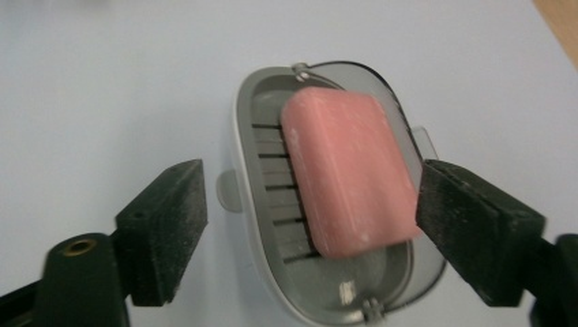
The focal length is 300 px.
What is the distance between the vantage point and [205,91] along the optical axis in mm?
208

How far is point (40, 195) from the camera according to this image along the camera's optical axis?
0.180 meters

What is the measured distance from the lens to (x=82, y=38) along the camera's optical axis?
0.738 feet

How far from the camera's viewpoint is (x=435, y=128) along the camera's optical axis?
0.199m

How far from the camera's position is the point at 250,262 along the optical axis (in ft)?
0.550

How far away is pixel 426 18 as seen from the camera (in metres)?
0.236

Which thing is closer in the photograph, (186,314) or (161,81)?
(186,314)

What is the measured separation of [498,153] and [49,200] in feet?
0.935

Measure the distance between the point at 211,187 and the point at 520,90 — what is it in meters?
0.226

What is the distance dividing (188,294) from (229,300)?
0.075 ft

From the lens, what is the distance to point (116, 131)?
0.196 m

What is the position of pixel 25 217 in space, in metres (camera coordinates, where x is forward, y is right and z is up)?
(0.175, -0.157, -0.032)

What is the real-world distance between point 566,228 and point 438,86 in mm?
116

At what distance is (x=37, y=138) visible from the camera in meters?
0.194

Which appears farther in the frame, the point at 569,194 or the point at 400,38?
the point at 400,38

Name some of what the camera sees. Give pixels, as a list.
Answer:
- grey soap dish (239, 136)

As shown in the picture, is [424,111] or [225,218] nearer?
[225,218]

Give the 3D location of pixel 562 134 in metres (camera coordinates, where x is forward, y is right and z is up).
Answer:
(0.199, 0.185, 0.020)
